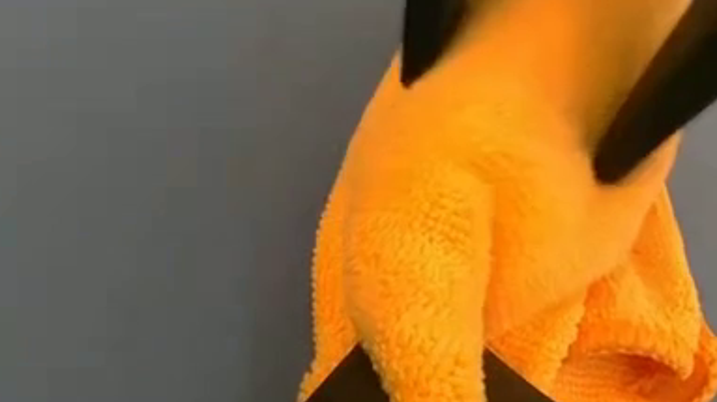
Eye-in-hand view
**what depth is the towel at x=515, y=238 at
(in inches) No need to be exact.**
~4in

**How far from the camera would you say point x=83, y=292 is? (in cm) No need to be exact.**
~11cm

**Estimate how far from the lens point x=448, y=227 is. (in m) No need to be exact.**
~0.09m

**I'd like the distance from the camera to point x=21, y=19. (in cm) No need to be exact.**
~14cm

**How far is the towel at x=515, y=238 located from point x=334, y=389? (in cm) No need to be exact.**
~4cm

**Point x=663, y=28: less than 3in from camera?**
no

